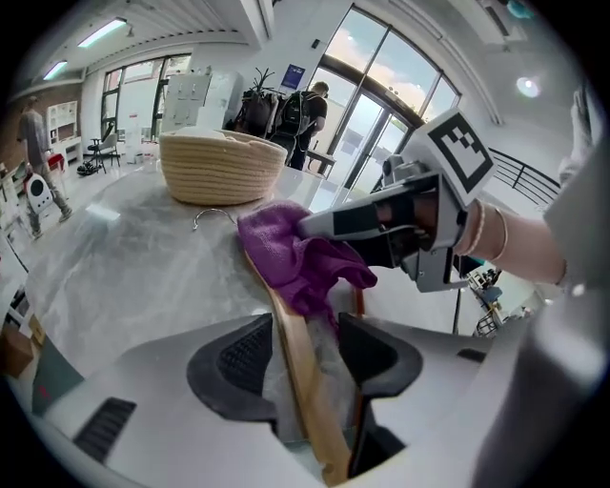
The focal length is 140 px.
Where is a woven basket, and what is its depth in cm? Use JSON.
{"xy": [204, 170], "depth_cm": 15.2}
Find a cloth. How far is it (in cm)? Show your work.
Position in the image: (301, 268)
Opposite edges: (274, 289), (319, 237)
Apparent size = √((319 − 274)² + (289 − 237)²) = 69 px
Physical size ≈ 5.9 cm
Depth = focal length × physical size / apparent size = 140 × 5.9 / 69 = 12.0 cm
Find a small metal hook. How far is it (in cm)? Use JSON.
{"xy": [202, 213], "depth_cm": 17.3}
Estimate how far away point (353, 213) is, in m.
0.11
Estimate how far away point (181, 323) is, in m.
0.08
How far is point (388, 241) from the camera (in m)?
0.15
